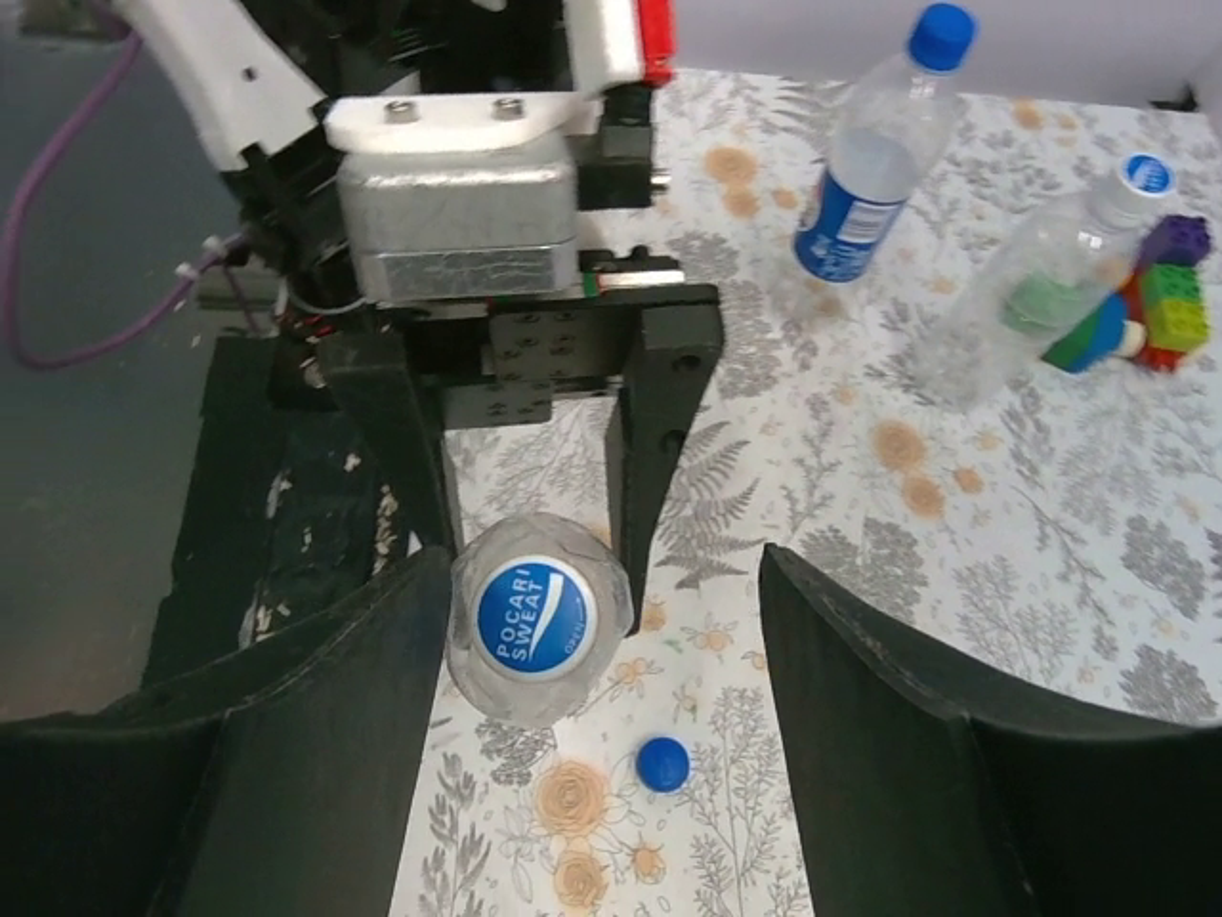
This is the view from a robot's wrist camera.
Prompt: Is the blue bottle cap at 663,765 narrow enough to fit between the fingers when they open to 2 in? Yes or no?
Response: yes

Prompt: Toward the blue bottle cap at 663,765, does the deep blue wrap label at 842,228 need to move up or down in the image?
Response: down

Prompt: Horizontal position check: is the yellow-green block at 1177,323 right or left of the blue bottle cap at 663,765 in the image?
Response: right

